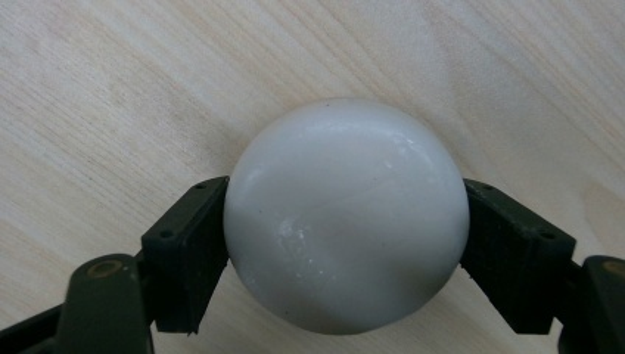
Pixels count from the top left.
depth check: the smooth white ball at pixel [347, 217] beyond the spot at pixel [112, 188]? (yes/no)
No.

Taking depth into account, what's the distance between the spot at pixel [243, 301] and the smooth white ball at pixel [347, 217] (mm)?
76 mm.

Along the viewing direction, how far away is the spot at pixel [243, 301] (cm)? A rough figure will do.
13 cm.

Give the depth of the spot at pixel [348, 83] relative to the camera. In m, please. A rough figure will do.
0.10 m.

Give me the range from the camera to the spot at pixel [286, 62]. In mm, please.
103 mm.

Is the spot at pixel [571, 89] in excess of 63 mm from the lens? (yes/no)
Yes.

